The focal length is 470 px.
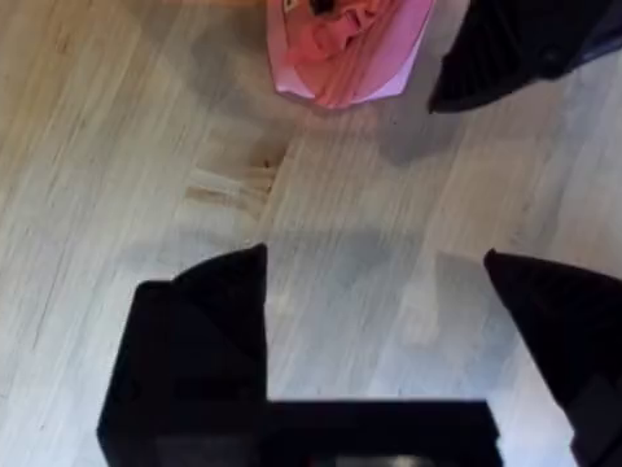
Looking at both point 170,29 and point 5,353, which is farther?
point 170,29

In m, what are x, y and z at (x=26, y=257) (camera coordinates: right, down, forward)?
(-0.163, 0.014, 0.258)

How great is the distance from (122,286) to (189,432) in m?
0.174

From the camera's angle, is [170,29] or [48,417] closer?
[48,417]

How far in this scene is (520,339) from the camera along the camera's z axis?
0.273 metres

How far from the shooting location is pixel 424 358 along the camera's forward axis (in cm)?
26.8

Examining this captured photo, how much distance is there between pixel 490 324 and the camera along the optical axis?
273 millimetres

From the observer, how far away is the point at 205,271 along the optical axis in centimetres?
17.3

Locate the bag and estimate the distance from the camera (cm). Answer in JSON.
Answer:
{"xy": [349, 47], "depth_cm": 25.4}

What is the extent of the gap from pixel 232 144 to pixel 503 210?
0.523 feet

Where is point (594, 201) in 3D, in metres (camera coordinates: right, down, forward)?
(0.160, -0.018, 0.284)

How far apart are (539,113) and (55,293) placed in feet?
0.975

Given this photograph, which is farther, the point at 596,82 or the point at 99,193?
the point at 596,82

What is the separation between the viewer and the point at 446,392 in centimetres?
26.7

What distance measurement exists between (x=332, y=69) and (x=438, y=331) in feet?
0.509

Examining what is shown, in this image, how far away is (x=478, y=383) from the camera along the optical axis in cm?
26.9

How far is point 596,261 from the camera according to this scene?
28.1 cm

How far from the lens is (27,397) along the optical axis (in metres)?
0.250
